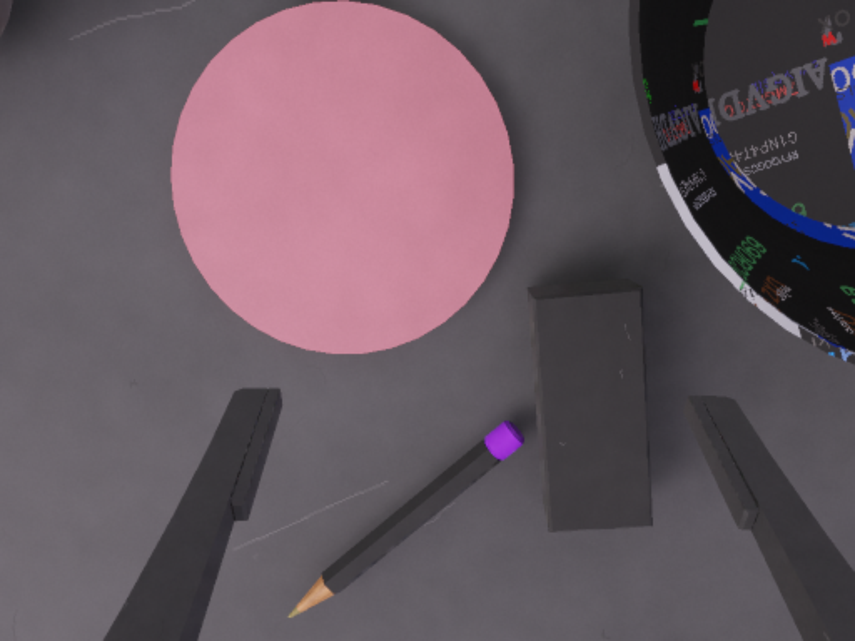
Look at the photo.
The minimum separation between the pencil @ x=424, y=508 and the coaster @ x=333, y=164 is 3.4 centimeters.
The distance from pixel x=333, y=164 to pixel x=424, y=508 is 10.3 centimeters.
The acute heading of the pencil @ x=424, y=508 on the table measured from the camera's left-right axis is 42°.
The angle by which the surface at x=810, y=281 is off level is 59°.
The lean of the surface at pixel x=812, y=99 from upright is 90°.
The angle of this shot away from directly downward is 11°.
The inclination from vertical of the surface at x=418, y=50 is 90°.
